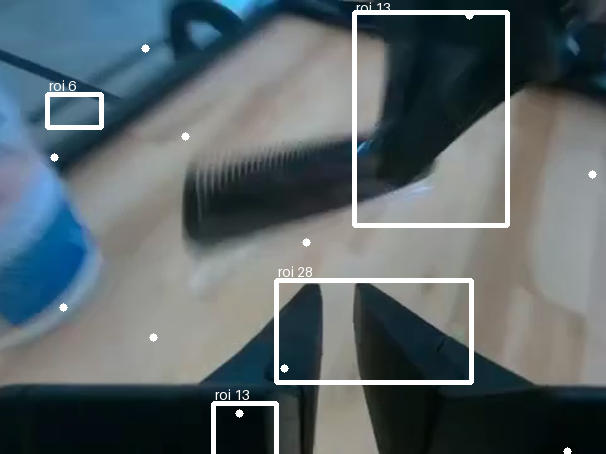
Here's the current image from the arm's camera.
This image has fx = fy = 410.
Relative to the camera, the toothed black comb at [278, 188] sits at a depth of 158 millimeters.
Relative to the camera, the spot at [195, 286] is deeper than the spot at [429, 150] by 110 millimeters.
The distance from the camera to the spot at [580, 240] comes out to 310 millimeters.
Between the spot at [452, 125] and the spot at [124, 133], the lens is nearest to the spot at [452, 125].
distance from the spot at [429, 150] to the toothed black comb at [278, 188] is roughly 65 millimeters
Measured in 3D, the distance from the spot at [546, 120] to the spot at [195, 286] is 376 millimeters.
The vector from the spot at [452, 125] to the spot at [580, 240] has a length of 217 millimeters.
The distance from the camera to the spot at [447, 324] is 263 millimeters.
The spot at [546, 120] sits 410 millimeters from the camera.
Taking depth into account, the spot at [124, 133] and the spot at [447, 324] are 327 millimeters apart.
